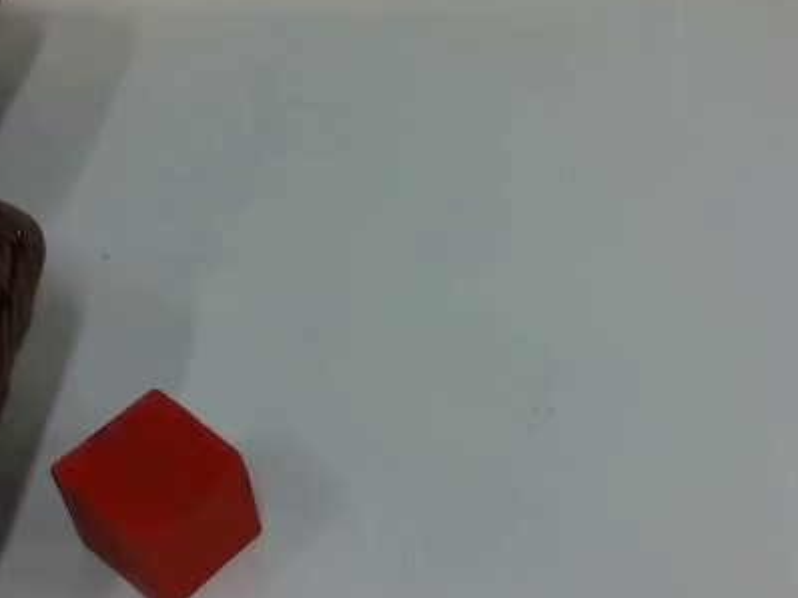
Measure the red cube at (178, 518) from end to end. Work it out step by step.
Real size: about 6.6 cm
Edge pixels: (101, 430), (222, 567)
Size in the image = sqrt((222 - 101)^2 + (567 - 430)^2) = 183 px
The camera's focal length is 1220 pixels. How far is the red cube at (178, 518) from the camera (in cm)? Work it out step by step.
Distance from the camera = focal length * real size / size in the image = 1220 * 6.6 / 183 = 44.0 cm
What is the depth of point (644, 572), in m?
0.44
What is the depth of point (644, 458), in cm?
47.5
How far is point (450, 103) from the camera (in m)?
0.62
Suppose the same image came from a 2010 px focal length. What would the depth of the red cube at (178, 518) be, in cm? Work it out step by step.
Distance from the camera = focal length * real size / size in the image = 2010 * 6.6 / 183 = 72.5 cm
